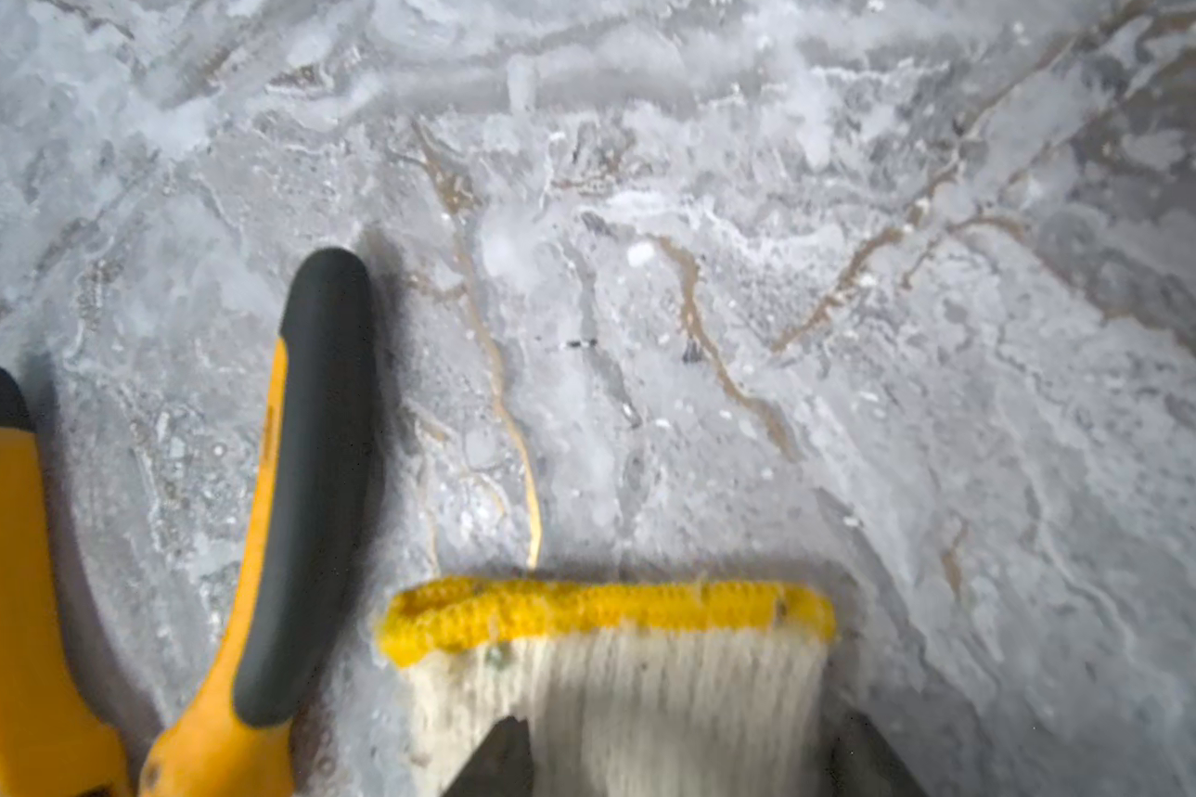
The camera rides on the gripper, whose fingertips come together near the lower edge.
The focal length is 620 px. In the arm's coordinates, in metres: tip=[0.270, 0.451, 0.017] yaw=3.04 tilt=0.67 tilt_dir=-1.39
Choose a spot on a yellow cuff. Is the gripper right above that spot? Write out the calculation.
Yellow cuff: at (607, 606)
Spot straight below the gripper: (688, 754)
Gap right in the image ≈ -0.012 m
Gap up in the image ≈ 0.021 m
Image right, in the arm's axes = (cos(yaw), sin(yaw)) = (cos(3.04), sin(3.04)) = (-0.995, 0.101)
Image up, in the arm's axes = (-sin(yaw), cos(yaw)) = (-0.101, -0.995)
Move = gap right * image right + gap up * image up = -0.012 * (-0.995, 0.101) + 0.021 * (-0.101, -0.995) = (0.010, -0.022) m
Goal = tip + move = (0.270, 0.451) + (0.010, -0.022) = (0.280, 0.429) m
Distance to move = sqrt(0.010^2 + (-0.022)^2) = 0.024 m
Lined up (within 0.02 m)? 0.024 >= 0.02, so no
